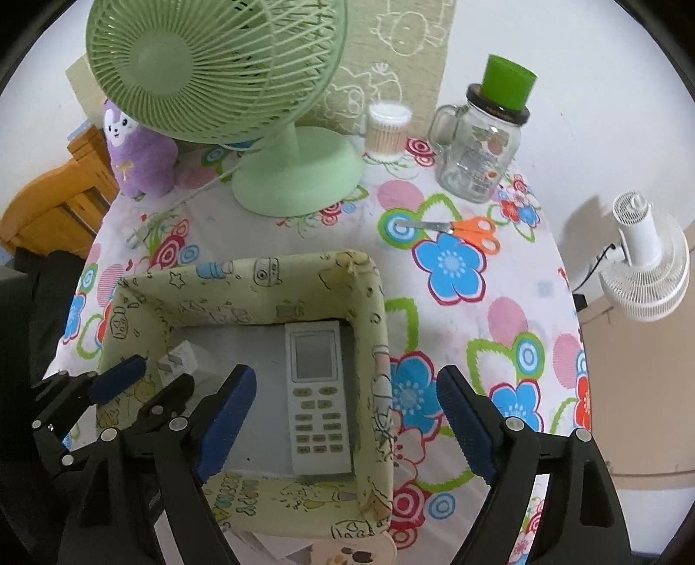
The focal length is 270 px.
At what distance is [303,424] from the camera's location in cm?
17.8

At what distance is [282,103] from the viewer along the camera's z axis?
0.144 meters

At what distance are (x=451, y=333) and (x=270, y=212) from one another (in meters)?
0.231

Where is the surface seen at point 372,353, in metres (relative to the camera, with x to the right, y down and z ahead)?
(0.014, 0.029, 0.135)

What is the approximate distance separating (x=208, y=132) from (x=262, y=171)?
13.8cm

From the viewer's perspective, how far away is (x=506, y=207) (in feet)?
0.982

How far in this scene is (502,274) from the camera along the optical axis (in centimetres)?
25.8

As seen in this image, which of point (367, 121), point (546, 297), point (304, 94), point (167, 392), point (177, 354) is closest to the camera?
point (167, 392)

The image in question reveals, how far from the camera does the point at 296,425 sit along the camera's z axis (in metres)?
0.177

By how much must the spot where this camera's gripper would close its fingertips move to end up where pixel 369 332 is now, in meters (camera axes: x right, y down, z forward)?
(0.012, -0.018, 0.011)

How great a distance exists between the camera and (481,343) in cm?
22.8

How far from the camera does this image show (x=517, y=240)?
0.908 feet

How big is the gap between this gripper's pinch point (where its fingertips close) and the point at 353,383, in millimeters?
73

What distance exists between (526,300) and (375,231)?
184mm

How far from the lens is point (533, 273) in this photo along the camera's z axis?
0.259 metres

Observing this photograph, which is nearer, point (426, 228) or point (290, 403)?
point (290, 403)

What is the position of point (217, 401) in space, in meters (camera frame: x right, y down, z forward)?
(-0.046, 0.037, 0.083)

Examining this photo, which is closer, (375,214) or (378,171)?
(375,214)

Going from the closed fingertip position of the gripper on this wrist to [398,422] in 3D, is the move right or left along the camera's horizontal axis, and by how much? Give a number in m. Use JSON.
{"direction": "right", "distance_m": 0.043}

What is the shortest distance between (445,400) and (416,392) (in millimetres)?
117

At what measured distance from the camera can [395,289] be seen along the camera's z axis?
0.251m

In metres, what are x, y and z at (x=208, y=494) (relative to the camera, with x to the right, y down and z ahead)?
(-0.085, 0.121, 0.115)

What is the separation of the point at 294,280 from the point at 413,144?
1.043ft

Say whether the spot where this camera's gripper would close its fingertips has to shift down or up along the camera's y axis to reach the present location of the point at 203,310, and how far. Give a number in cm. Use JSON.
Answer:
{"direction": "up", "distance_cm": 2.7}

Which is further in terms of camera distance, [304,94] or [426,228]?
[426,228]

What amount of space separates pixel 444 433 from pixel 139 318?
27.0 centimetres

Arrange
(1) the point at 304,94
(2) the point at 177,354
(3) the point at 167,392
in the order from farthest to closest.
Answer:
(2) the point at 177,354 → (1) the point at 304,94 → (3) the point at 167,392
